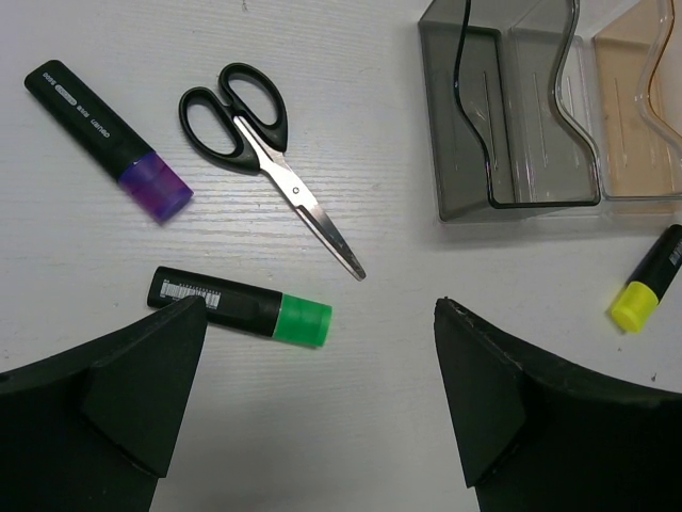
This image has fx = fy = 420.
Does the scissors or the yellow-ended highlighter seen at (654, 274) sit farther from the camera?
The yellow-ended highlighter
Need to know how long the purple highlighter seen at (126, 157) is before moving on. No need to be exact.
11 centimetres
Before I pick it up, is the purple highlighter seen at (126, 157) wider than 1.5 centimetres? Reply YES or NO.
YES
